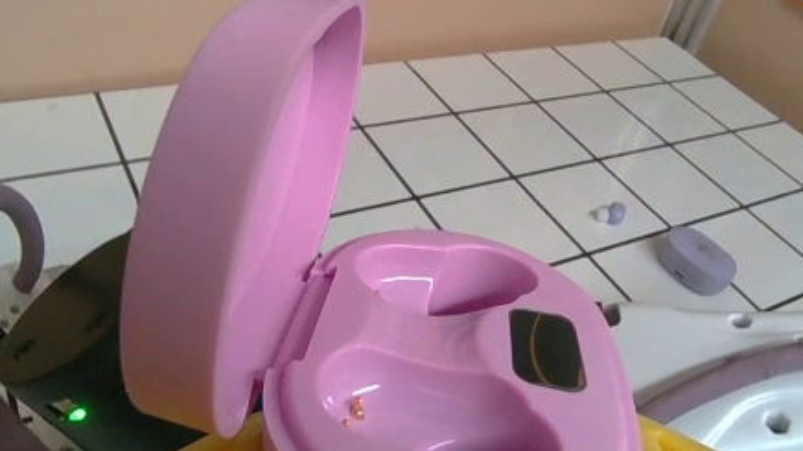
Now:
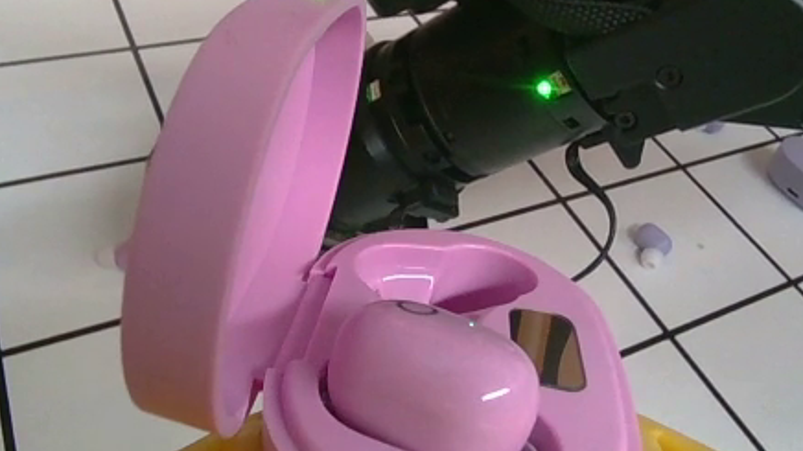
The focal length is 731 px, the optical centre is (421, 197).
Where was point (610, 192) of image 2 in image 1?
hidden
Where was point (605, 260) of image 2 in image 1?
hidden
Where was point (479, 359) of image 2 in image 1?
moved
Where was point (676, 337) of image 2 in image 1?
hidden
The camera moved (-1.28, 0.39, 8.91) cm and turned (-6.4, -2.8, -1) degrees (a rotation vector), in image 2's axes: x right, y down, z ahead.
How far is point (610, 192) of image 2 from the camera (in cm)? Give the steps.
Same point in image 1: hidden, so can't triangulate
Depth ≈ 44.6 cm
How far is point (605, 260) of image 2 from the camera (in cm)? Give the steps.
Same point in image 1: hidden, so can't triangulate
Depth ≈ 40.6 cm
